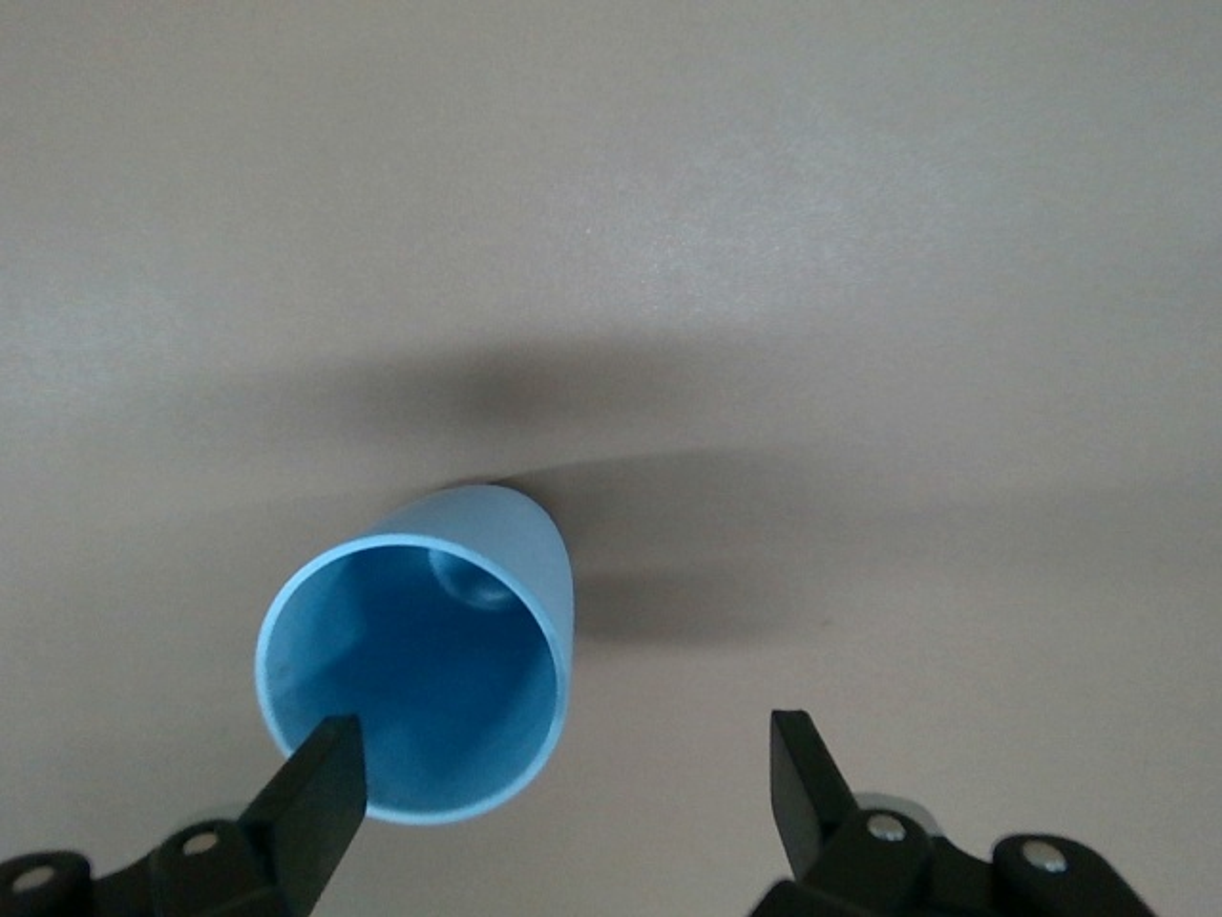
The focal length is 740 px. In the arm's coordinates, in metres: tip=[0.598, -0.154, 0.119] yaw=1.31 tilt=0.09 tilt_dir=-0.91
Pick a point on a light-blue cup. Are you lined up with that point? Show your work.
Light-blue cup: at (413, 679)
Going straight down, the gripper lands at: (580, 663)
Offset right in the picture: about -0.060 m
Offset up in the picture: about -0.027 m
Picture right, in the arm's axes = (cos(yaw), sin(yaw)) = (cos(1.31), sin(1.31)) = (0.258, 0.966)
Picture up, in the arm's axes = (-sin(yaw), cos(yaw)) = (-0.966, 0.258)
Move = offset right * picture right + offset up * picture up = -0.060 * (0.258, 0.966) + (-0.027) * (-0.966, 0.258) = (0.011, -0.065) m
Goal = tip + move = (0.598, -0.154) + (0.011, -0.065) = (0.609, -0.219) m
Length of the move = sqrt(0.011^2 + (-0.065)^2) = 0.066 m
Lined up (within 0.02 m)? 0.066 >= 0.02, so no
